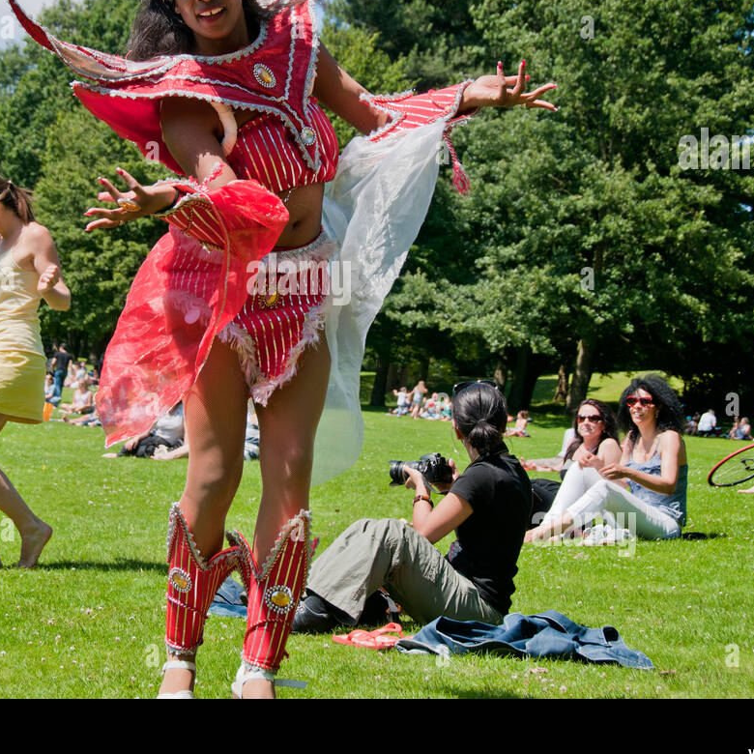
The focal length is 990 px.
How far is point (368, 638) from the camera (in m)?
4.637
